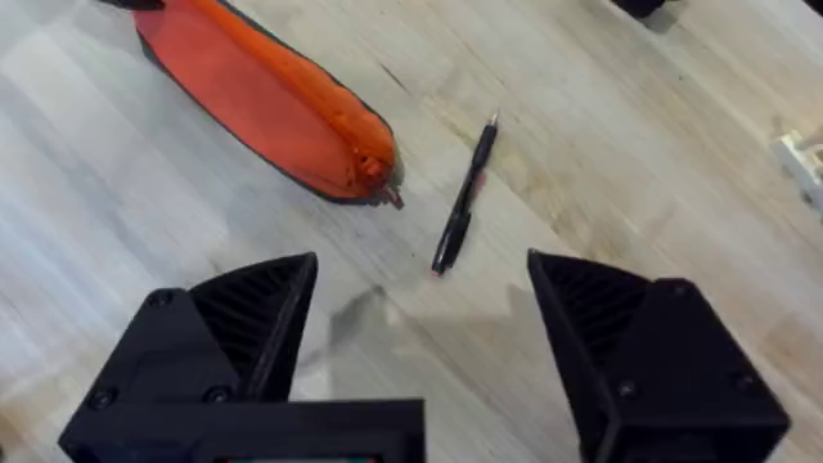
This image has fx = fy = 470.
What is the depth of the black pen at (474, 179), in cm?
38.4
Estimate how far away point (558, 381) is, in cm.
36.2
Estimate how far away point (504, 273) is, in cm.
37.4
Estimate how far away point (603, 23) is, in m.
0.410
